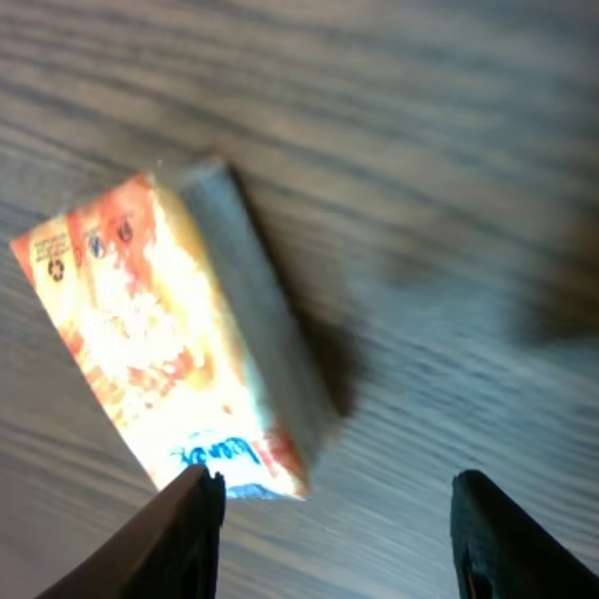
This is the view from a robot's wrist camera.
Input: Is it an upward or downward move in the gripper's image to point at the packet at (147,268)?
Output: Should be up.
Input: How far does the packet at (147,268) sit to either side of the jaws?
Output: For the packet at (147,268): 39 mm left.
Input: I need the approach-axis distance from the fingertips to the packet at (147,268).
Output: 25 mm more.
